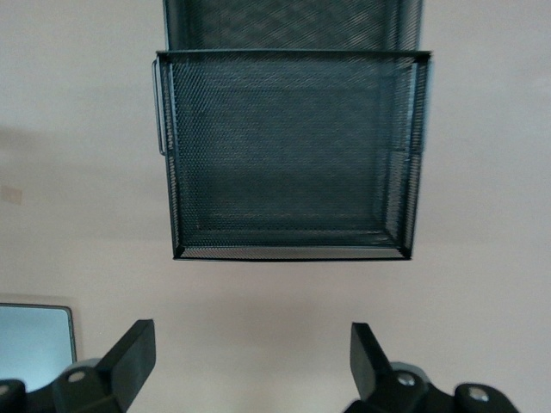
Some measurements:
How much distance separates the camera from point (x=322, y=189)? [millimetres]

Approx. 472 millimetres

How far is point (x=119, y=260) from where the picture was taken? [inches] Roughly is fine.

Approx. 20 inches

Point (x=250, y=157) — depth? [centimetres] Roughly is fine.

Approx. 46 centimetres

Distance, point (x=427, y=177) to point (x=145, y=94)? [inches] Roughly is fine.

Approx. 16 inches

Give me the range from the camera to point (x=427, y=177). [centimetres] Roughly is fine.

Approx. 48 centimetres

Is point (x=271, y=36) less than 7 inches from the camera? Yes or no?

No

